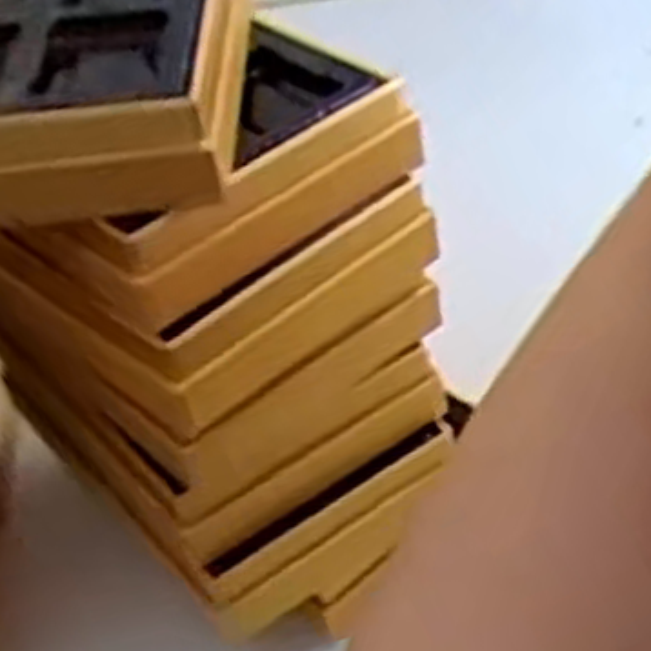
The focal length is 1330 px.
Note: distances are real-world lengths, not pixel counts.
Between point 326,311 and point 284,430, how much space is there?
4.2 centimetres

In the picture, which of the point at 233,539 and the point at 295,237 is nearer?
the point at 295,237

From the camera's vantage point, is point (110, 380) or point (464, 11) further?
point (464, 11)

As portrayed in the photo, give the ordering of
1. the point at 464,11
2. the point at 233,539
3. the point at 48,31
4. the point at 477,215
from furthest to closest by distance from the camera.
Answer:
1. the point at 477,215
2. the point at 464,11
3. the point at 233,539
4. the point at 48,31

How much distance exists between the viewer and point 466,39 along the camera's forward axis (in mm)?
863

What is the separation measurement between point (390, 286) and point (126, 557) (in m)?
0.21

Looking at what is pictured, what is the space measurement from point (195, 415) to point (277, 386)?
0.03 m

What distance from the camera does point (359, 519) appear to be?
1.463ft

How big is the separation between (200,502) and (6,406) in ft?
0.57

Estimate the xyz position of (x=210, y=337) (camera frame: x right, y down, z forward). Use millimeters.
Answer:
(-32, 3, 373)

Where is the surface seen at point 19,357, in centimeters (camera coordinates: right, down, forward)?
(-11.2, 1.2, 49.6)

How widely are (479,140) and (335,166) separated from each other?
0.58 m

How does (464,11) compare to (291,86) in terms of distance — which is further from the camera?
(464,11)

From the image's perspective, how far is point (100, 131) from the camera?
347 millimetres

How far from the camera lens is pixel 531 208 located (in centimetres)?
102.8

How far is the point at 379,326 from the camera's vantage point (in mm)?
424

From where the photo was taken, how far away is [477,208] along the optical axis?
1.00m

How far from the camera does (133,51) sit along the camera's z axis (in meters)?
0.39

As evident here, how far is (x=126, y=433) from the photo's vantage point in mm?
420

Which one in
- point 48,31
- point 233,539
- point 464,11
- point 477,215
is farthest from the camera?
point 477,215

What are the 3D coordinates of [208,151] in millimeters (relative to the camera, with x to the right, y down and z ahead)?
(-30, -44, 345)

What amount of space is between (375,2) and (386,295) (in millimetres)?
475

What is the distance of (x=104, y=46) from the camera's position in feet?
1.26
